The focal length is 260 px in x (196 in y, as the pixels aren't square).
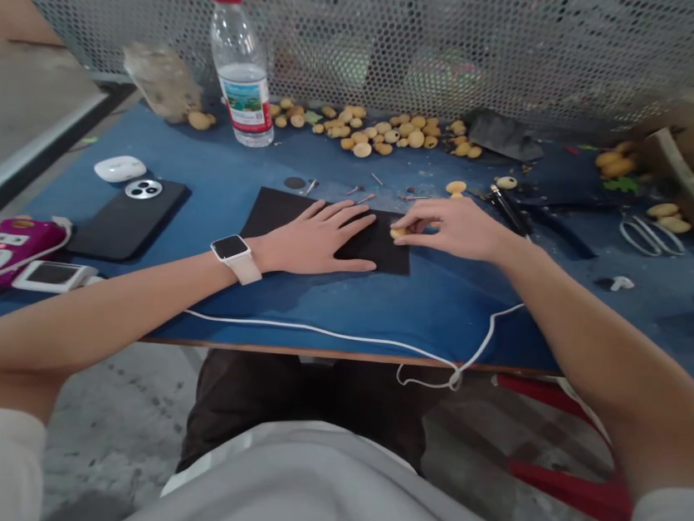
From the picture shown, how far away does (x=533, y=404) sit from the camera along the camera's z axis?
109.5cm

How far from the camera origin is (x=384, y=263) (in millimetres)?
341

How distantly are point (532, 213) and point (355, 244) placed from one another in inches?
11.98

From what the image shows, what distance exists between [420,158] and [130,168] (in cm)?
46.4

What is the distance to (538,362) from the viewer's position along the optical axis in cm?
31.3

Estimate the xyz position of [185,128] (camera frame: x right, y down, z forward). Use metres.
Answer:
(-0.283, -0.307, 0.421)

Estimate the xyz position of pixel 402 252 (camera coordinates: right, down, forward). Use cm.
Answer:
(7.3, -1.4, 35.5)

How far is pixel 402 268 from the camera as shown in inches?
13.52

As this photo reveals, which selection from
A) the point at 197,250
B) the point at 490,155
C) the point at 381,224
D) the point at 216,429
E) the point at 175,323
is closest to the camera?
the point at 175,323

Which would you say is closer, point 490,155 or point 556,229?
point 556,229

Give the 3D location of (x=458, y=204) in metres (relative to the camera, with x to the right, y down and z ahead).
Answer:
(0.125, -0.084, 0.300)

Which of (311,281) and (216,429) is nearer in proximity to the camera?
(311,281)

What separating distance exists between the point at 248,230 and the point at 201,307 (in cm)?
14.6

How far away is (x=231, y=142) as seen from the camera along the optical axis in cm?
42.3

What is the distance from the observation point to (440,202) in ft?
1.017

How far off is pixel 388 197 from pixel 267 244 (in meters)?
0.227

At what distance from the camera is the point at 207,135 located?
42.4 centimetres

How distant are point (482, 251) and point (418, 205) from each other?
10.0 cm

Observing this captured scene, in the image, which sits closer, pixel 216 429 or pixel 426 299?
pixel 426 299

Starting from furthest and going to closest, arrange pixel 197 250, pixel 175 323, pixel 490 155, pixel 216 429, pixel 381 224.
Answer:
pixel 490 155, pixel 216 429, pixel 381 224, pixel 197 250, pixel 175 323

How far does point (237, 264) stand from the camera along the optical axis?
24.7cm

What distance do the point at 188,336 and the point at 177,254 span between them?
0.427 feet

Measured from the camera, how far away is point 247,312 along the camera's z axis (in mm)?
282
